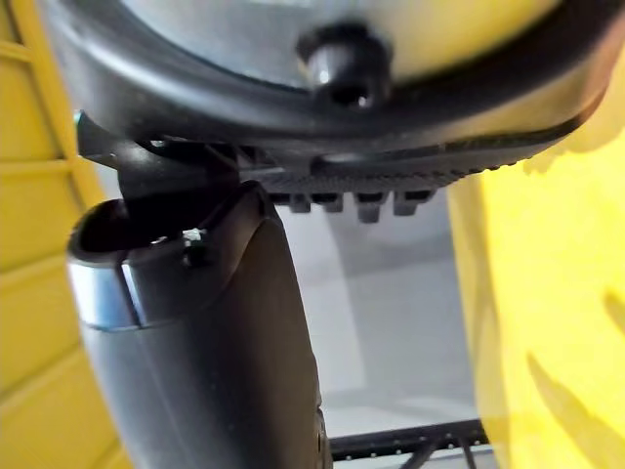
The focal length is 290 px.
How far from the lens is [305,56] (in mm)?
43

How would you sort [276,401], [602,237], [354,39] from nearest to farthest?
1. [354,39]
2. [276,401]
3. [602,237]

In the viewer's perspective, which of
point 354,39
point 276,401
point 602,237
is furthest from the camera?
point 602,237

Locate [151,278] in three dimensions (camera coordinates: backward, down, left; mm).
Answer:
(-47, 6, 26)

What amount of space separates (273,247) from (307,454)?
53mm

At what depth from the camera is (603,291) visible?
0.163 meters

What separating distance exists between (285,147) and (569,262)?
22.0cm

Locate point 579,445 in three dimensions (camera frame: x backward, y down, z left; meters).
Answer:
(-0.208, 0.148, -0.187)

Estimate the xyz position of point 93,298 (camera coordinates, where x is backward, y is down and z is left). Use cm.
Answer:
(-4.7, 0.9, 3.5)

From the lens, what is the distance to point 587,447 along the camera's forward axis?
199mm

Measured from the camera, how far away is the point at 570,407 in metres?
0.214

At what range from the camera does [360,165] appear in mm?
65

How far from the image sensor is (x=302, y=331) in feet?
0.239

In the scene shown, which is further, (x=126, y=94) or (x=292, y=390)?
(x=292, y=390)

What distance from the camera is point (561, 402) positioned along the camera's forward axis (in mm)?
228

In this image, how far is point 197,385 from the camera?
51 millimetres

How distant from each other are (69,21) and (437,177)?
0.076m

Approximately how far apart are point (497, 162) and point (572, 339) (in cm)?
20.3

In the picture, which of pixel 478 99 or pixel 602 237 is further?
pixel 602 237

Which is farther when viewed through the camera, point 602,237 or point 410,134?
point 602,237

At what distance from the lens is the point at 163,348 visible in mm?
49

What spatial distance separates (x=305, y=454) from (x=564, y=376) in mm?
239

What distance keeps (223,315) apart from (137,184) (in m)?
0.029
